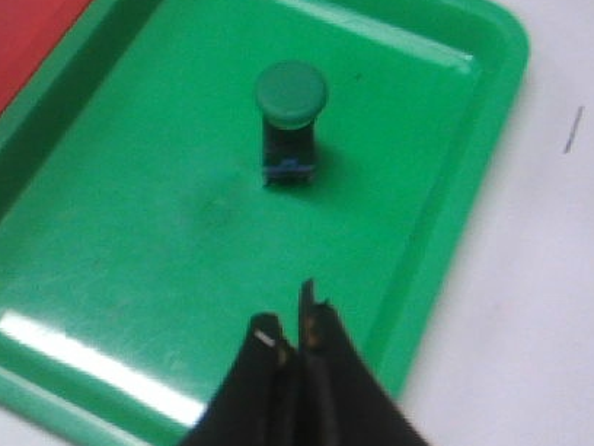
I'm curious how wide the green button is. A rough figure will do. Somewhere near 4 centimetres.
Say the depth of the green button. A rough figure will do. It's about 36 centimetres away.
